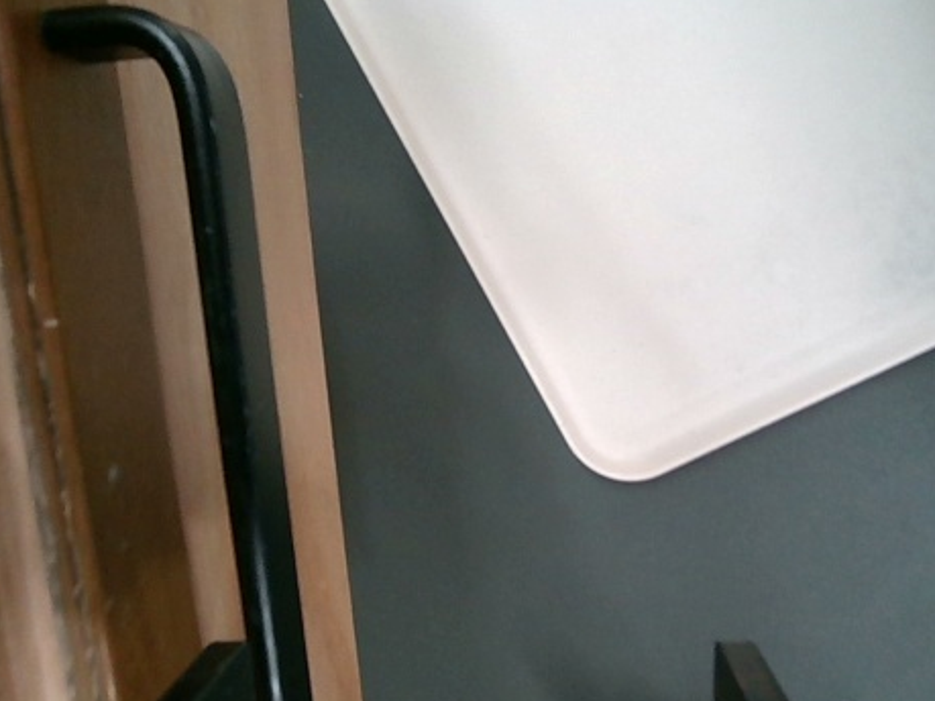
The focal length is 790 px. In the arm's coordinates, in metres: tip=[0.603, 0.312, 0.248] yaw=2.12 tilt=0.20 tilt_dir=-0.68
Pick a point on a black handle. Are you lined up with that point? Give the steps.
Black handle: at (100, 33)
Where the gripper would land: (604, 390)
Offset right in the image ≈ -0.064 m
Offset up in the image ≈ 0.119 m
Image right, in the arm's axes = (cos(yaw), sin(yaw)) = (cos(2.12), sin(2.12)) = (-0.522, 0.853)
Image up, in the arm's axes = (-sin(yaw), cos(yaw)) = (-0.853, -0.522)
Move = offset right × image right + offset up × image up = -0.064 × (-0.522, 0.853) + 0.119 × (-0.853, -0.522) = (-0.068, -0.117) m
New position = tip + move = (0.603, 0.312) + (-0.068, -0.117) = (0.535, 0.195) m
Distance to move = √((-0.068)² + (-0.117)²) = 0.135 m
Lined up (within 0.02 m)? 0.135 ≥ 0.02, so no
